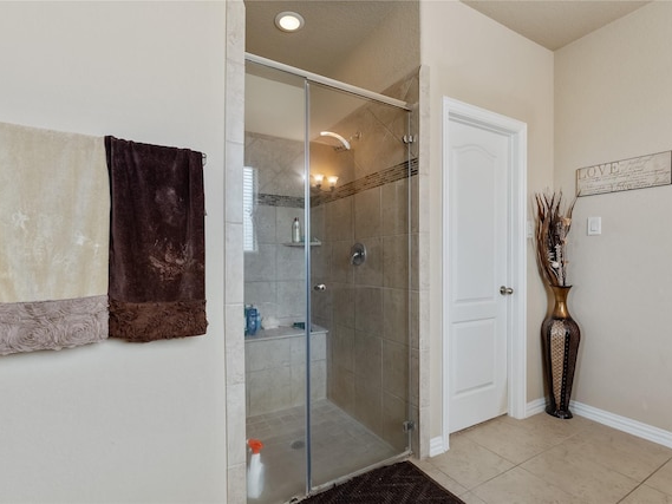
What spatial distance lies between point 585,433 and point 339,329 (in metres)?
1.81

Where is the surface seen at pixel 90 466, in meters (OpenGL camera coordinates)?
(-0.91, -0.80, -1.24)

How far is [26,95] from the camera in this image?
1.14 m

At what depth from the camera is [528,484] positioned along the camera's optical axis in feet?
5.73

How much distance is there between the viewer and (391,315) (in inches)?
85.5

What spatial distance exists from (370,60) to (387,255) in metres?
1.46

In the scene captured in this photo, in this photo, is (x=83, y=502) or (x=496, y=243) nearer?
(x=83, y=502)

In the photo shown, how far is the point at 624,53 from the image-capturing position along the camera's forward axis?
2.31 m

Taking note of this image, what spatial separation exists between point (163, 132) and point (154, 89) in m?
0.17

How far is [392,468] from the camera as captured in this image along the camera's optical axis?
1915mm

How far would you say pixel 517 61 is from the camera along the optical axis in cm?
249

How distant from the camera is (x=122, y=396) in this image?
129 cm

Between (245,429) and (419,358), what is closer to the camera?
(245,429)

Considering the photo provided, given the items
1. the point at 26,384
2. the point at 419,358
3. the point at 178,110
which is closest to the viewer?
the point at 26,384

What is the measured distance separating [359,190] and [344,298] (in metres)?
0.71

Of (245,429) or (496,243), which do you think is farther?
(496,243)

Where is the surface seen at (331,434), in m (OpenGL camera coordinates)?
(-0.03, -1.10, -2.01)

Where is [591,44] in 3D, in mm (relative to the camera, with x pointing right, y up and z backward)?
(1900, 1547, -2483)

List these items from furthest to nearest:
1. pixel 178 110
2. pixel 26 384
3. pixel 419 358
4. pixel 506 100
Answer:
pixel 506 100 > pixel 419 358 > pixel 178 110 > pixel 26 384

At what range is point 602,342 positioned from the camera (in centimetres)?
241

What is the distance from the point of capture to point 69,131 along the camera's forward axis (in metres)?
1.20

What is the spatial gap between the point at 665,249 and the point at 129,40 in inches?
122

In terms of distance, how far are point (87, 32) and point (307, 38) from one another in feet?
5.45
